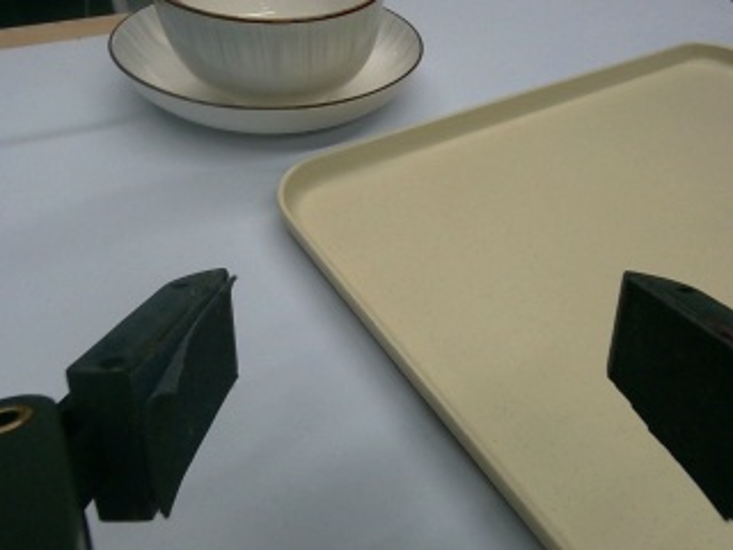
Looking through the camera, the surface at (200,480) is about 15.1 cm away.
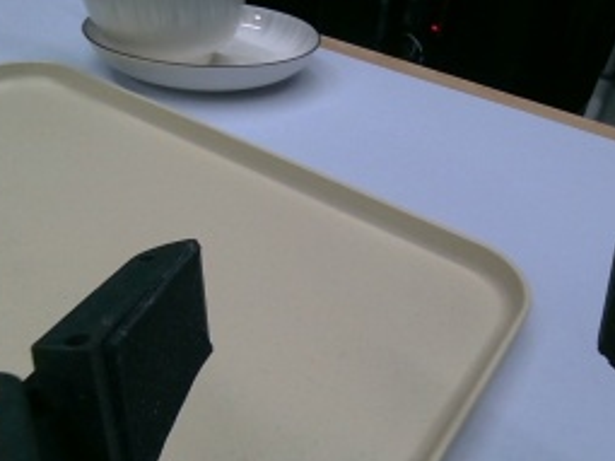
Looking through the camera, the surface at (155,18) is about 36.0 cm away.
